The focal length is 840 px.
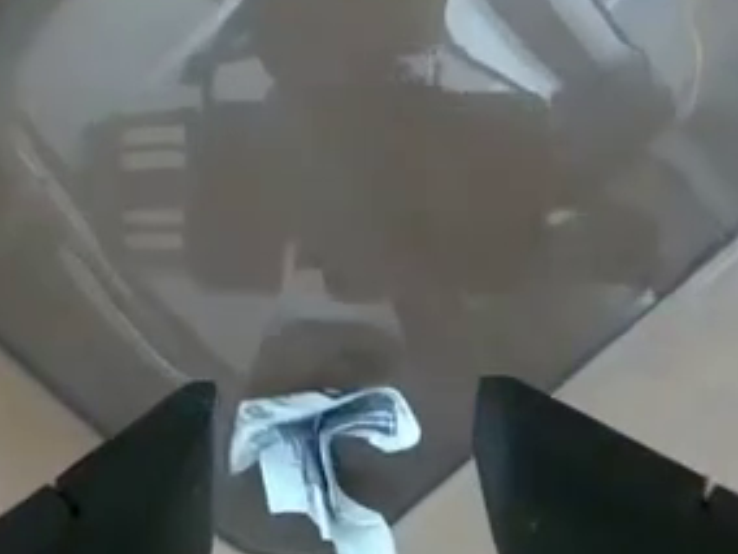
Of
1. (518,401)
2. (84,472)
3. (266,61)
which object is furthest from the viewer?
(266,61)

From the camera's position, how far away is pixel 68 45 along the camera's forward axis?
138mm

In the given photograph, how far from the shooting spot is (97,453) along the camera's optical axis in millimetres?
78

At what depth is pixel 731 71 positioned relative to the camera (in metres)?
0.143

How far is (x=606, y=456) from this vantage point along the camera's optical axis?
0.083 meters

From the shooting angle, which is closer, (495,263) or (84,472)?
(84,472)

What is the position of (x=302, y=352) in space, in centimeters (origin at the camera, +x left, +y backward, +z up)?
(1.3, -15.6, -1.4)

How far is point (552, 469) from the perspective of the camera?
0.086m

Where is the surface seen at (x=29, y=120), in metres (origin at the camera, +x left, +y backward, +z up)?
(0.060, -0.142, 0.028)

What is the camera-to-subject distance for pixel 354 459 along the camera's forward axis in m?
0.162

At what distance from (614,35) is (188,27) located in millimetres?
70

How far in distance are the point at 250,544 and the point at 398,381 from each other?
0.046 metres

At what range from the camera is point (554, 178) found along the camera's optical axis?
147 mm

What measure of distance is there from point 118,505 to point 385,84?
0.093 m

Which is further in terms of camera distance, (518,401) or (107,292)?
(107,292)

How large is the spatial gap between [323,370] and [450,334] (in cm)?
2.4

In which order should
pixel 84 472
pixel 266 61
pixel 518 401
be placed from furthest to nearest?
pixel 266 61 → pixel 518 401 → pixel 84 472

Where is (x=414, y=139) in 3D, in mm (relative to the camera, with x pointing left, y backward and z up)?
(-7, -145, 23)

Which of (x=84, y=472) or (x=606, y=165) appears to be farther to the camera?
(x=606, y=165)

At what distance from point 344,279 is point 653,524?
8.8 cm

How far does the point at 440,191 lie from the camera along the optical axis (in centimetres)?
14.7

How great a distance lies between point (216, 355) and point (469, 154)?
0.058m

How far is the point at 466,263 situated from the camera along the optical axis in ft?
0.496
